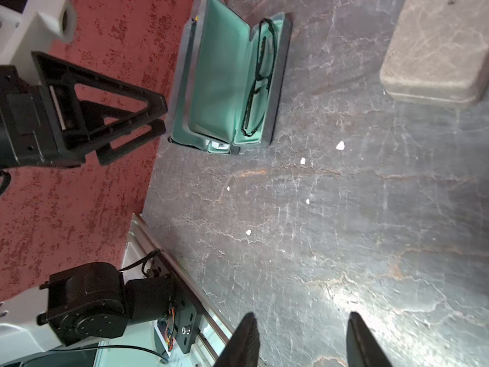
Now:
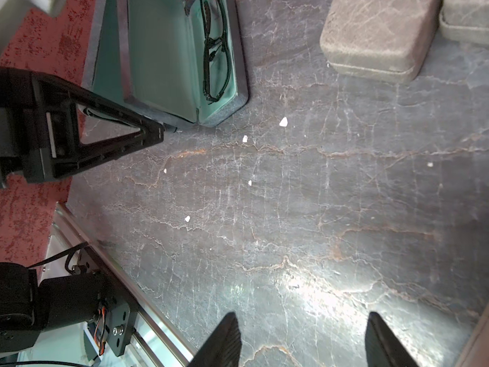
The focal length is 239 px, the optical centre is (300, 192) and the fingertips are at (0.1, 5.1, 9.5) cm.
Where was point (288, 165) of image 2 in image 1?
[345, 186]
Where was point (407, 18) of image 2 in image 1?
[470, 52]
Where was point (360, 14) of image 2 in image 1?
[420, 49]
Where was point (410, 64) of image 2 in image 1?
[473, 93]
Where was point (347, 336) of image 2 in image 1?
[408, 355]
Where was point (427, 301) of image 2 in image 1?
out of view
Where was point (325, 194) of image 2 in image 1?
[383, 214]
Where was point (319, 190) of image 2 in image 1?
[377, 210]
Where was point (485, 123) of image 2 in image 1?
out of view
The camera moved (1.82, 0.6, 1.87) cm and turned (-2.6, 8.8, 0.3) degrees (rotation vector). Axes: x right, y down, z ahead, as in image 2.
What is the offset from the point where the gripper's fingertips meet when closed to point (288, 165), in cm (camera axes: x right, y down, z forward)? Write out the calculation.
In image 1: (345, 186)
Lens distortion: small
Without the rotation = (345, 186) rotated by (2.6, -8.8, -0.3) degrees = (308, 175)
Disparity in x = 308 - 288 = 20 px
Pixels from centre = 308 - 300 = 8 px
Depth = (focal length × move right - pixels from centre × move ahead) / disparity = (239 × 1.82 - 8 × 1.87) / 20 = (434.98 - 14.96) / 20 = 420.02 / 20 = 21.0 cm
Right of the camera ≈ -1.0 cm
Down from the camera ≈ -2.2 cm
Offset = (right, down, depth) - fingertips = (-1.0, -2.2, 21.0) - (0.1, 5.1, 9.5) = (-1.1, -7.3, 11.5) cm
If I closed now, would that point be between the fingertips? no
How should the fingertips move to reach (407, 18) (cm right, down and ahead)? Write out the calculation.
In image 1: (470, 52)
Lens distortion: small
Without the rotation = (470, 52) rotated by (2.6, -8.8, -0.3) degrees = (423, 50)
Disparity in y = 50 - 18 = 32 px
Pixels from centre = 50 - 192 = -142 px
Depth = (focal length × move down - pixels from centre × move ahead) / disparity = (239 × 0.6 - (-142) × 1.87) / 32 = (143.4 - (-265.54)) / 32 = 408.94 / 32 = 12.8 cm
Right of the camera ≈ 5.8 cm
Down from the camera ≈ -8.7 cm
Offset = (right, down, depth) - fingertips = (5.8, -8.7, 12.8) - (0.1, 5.1, 9.5) = (5.7, -13.8, 3.3) cm
If I closed now, would that point be between the fingertips? no
